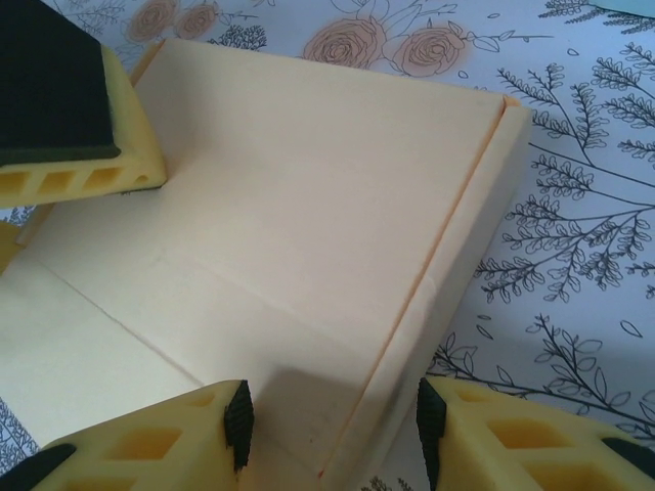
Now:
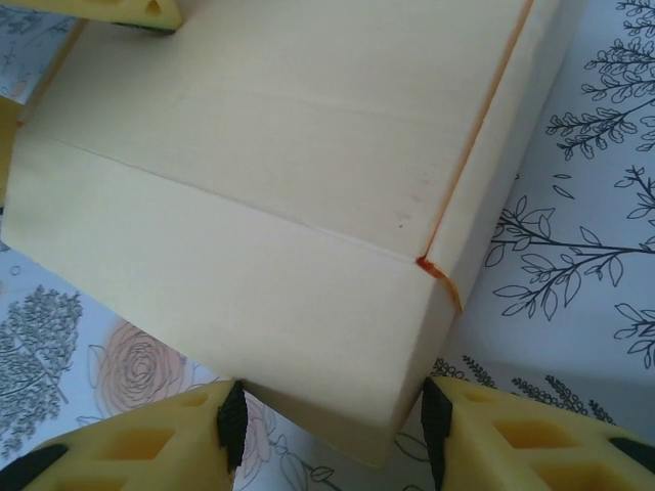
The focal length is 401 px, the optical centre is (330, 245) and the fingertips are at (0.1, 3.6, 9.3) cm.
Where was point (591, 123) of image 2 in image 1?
[508, 270]
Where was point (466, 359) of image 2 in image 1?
[400, 482]
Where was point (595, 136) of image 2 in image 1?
[511, 283]
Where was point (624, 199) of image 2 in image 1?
[533, 344]
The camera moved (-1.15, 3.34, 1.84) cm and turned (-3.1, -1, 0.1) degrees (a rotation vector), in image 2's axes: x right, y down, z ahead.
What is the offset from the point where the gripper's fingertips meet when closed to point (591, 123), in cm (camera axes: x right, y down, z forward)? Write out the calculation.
In image 1: (508, 270)
Lens distortion: small
Corrected for the turn = (508, 270) rotated by (3.1, 1, -0.1) degrees = (516, 248)
Shift in y = 248 - 123 = 125 px
Pixels from centre = 248 - 245 = 3 px
Depth = (focal length * move down - pixels from centre * move ahead) / shift = (401 * 3.34 - 3 * 1.84) / 125 = (1339.34 - 5.52) / 125 = 1333.82 / 125 = 10.7 cm
Right of the camera = (x - centre x) * depth / focal length = (591 - 330) * 10.7 / 401 = 7.0 cm
Down from the camera = (y - centre y) * depth / focal length = (123 - 245) * 10.7 / 401 = -3.3 cm
Offset = (right, down, depth) - fingertips = (7.0, -3.3, 10.7) - (0.1, 3.6, 9.3) = (6.9, -6.9, 1.4) cm
Between the fingers? no
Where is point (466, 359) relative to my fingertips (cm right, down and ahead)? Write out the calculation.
In image 1: (400, 482)
Lens distortion: small
Corrected for the turn = (400, 482) rotated by (3.1, 1, -0.1) degrees = (405, 454)
Shift in y = 454 - 359 = 95 px
Pixels from centre = 454 - 245 = 209 px
Depth = (focal length * move down - pixels from centre * move ahead) / shift = (401 * 3.34 - 209 * 1.84) / 95 = (1339.34 - 384.56) / 95 = 954.78 / 95 = 10.1 cm
Right of the camera = (x - centre x) * depth / focal length = (466 - 330) * 10.1 / 401 = 3.4 cm
Down from the camera = (y - centre y) * depth / focal length = (359 - 245) * 10.1 / 401 = 2.9 cm
Offset = (right, down, depth) - fingertips = (3.4, 2.9, 10.1) - (0.1, 3.6, 9.3) = (3.3, -0.7, 0.8) cm
Between the fingers? maybe
